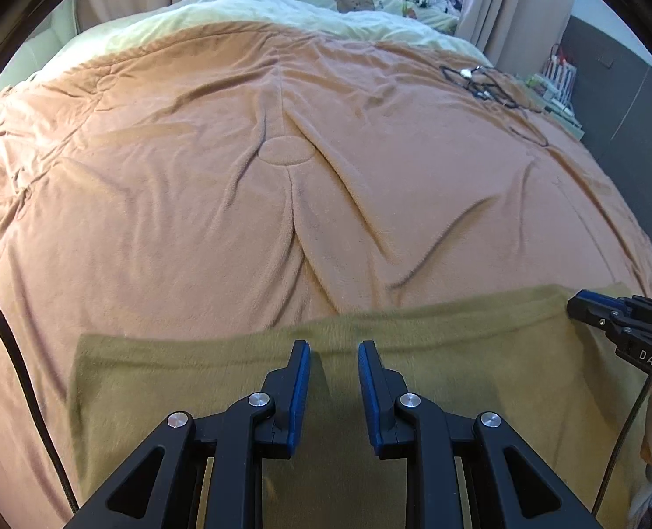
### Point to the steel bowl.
no steel bowl visible

### Check whether the camera can see an orange blanket.
yes

### Range to the surface at <170, 295>? Report lengths in centimeters.
14.4 centimeters

### Which is the more faraway one, the surface at <237, 414> or the surface at <437, 342>?
the surface at <437, 342>

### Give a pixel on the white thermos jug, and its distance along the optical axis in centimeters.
not visible

